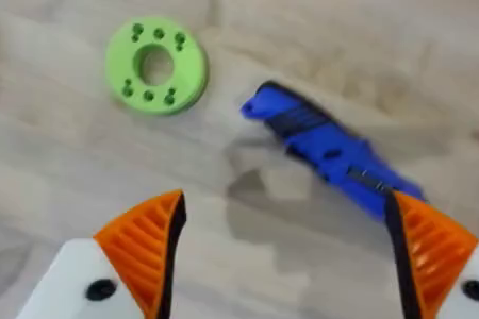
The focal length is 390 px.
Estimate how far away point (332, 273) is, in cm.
39.3
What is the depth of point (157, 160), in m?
0.378
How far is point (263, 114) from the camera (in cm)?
34.3
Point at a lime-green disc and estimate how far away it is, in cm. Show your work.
Pixel: (150, 32)
Endpoints: (105, 65), (205, 65)
Span in the image = 205 - 105 = 100 px
True span ≈ 9.0 cm
Depth = focal length × true span / span in the image = 390 × 9.0 / 100 = 35.1 cm
